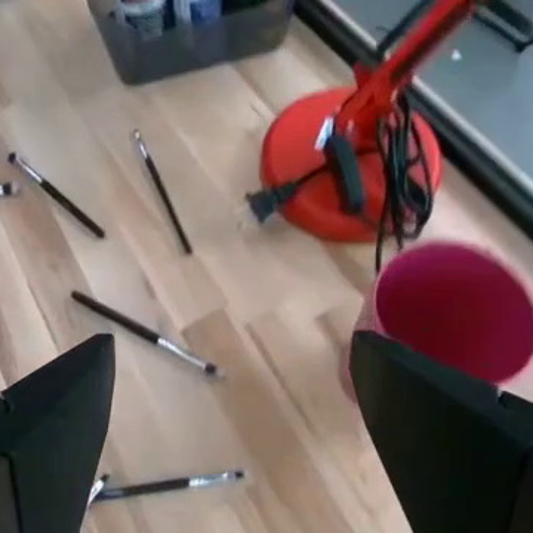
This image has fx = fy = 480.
The arm's lateral step to align the jaws with the cup at (x=447, y=302) is 132 mm to the right.
The gripper's remaining advance to be level with the cup at (x=447, y=302) is 151 mm.
